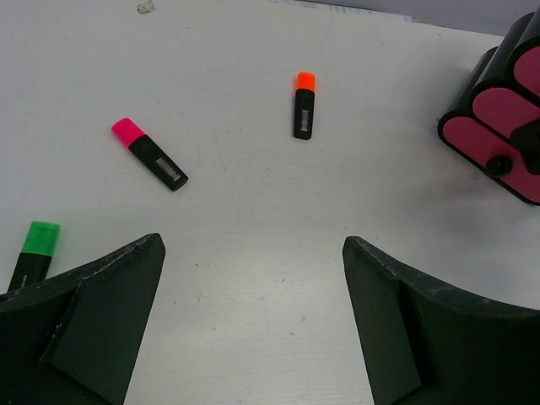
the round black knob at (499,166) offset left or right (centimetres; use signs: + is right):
32.1
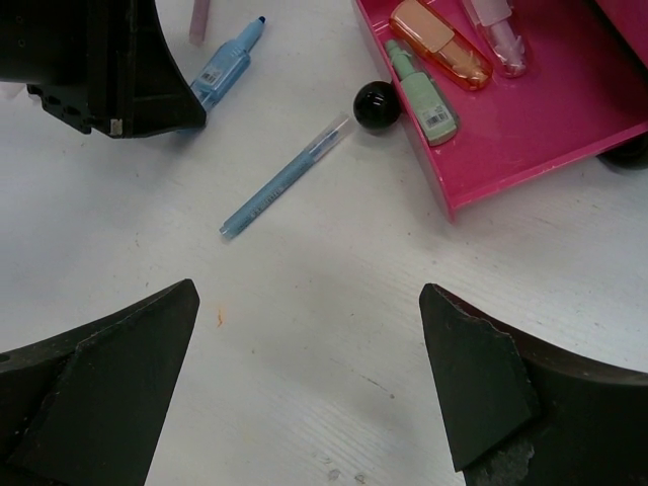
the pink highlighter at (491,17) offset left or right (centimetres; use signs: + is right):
11.2
